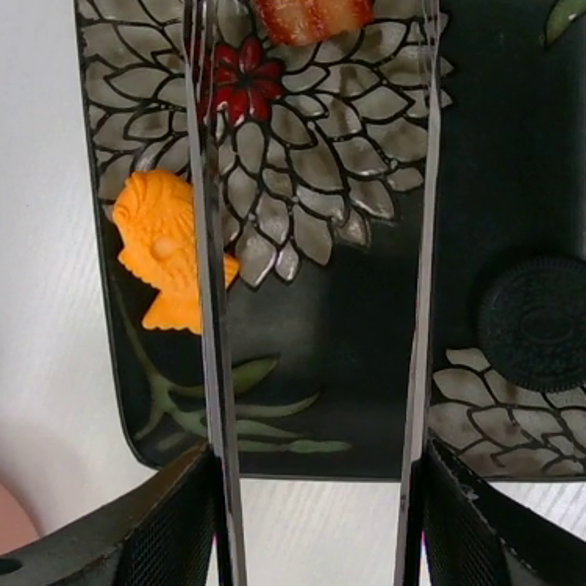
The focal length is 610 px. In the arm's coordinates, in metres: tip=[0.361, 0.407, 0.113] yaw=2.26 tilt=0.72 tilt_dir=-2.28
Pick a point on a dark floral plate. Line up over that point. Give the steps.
Dark floral plate: at (566, 132)
Spot straight below the gripper: (352, 381)
Gap right in the image: about 0.070 m
Gap up in the image: about 0.086 m
Image right, in the arm's axes = (cos(yaw), sin(yaw)) = (cos(2.26), sin(2.26)) = (-0.636, 0.772)
Image up, in the arm's axes = (-sin(yaw), cos(yaw)) = (-0.772, -0.636)
Move = gap right * image right + gap up * image up = 0.070 * (-0.636, 0.772) + 0.086 * (-0.772, -0.636) = (-0.111, -0.001) m
New position = tip + move = (0.361, 0.407) + (-0.111, -0.001) = (0.250, 0.406) m
Distance to move = sqrt((-0.111)^2 + (-0.001)^2) = 0.111 m
Lined up already (within 0.02 m)? 0.111 >= 0.02, so no
